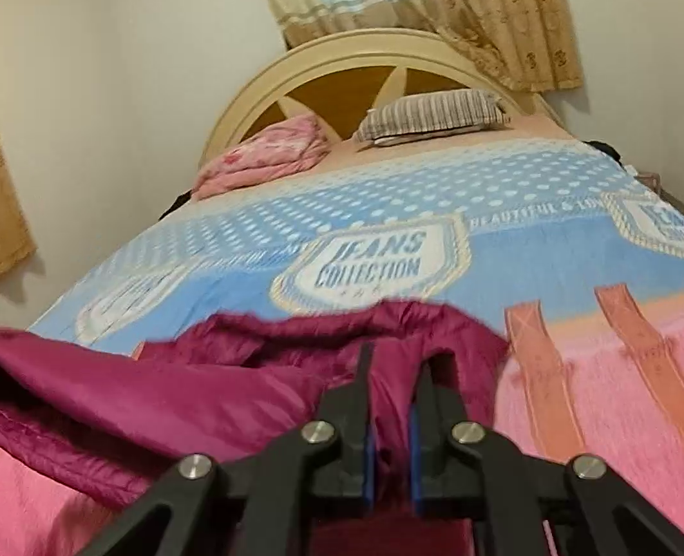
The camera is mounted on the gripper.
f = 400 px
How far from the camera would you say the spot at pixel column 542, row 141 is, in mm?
1075 millimetres
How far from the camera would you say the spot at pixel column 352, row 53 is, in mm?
1579 millimetres
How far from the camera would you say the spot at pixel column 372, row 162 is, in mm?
1300 millimetres
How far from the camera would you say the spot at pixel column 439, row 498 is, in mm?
68 millimetres
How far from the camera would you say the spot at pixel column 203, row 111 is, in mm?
1922 millimetres
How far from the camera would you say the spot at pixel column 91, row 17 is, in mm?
1651 millimetres
